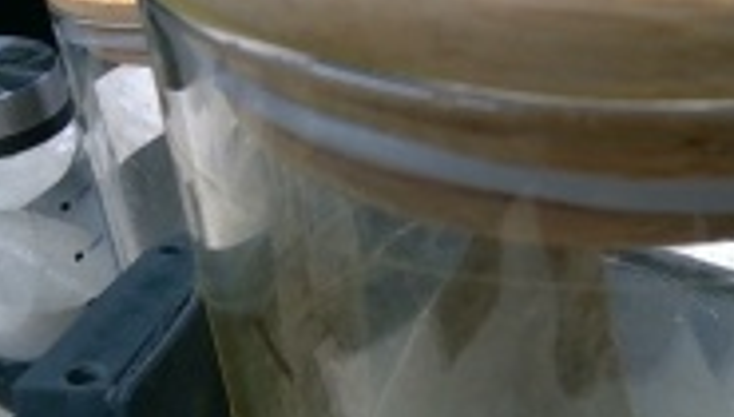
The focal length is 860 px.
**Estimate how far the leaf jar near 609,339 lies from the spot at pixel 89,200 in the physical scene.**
29.0 cm

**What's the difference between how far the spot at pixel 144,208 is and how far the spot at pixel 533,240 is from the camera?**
19.0 cm

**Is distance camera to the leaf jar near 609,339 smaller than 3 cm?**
no

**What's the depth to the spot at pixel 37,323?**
32.0 cm

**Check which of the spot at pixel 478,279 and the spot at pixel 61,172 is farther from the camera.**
the spot at pixel 61,172

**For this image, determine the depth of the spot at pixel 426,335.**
4.9 cm

